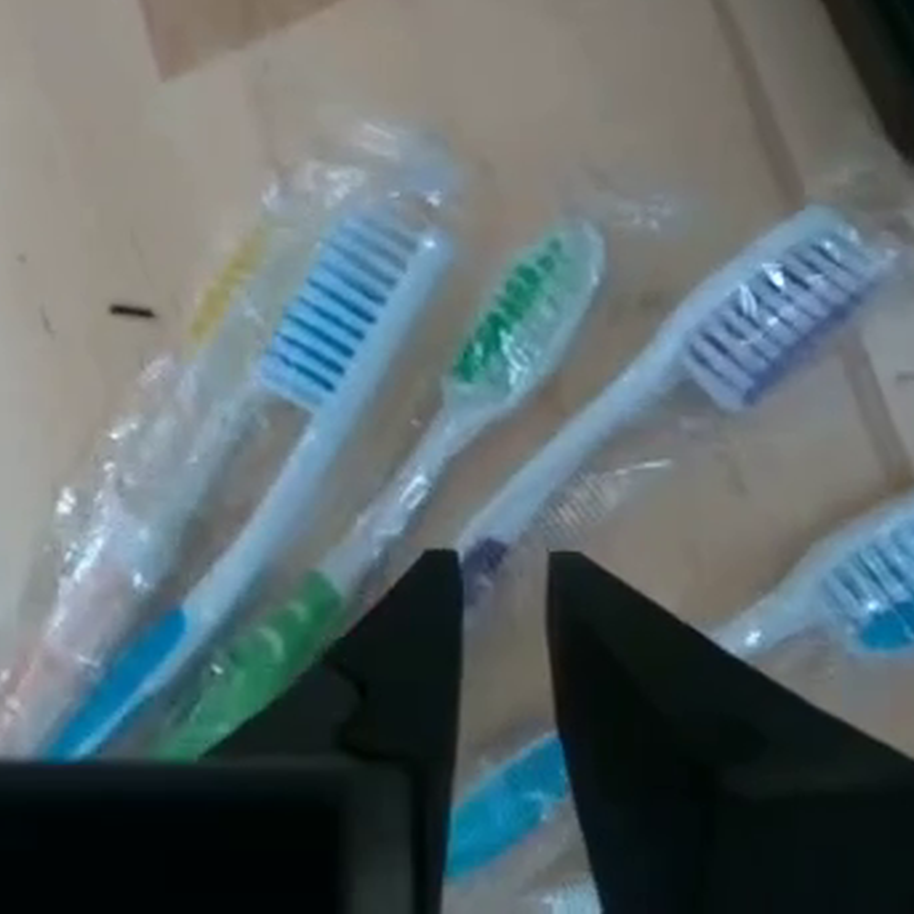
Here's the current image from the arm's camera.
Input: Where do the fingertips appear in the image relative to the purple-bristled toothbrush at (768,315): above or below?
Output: In the image, the fingertips are below the purple-bristled toothbrush at (768,315).
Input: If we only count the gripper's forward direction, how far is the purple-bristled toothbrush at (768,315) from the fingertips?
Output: 2.4 cm or so.
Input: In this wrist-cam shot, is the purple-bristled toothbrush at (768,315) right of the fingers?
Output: yes
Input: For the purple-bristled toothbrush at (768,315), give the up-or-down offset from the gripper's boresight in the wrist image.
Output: 2.9 cm up relative to the gripper axis.
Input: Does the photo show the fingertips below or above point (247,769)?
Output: In the photo, the fingertips are above point (247,769).
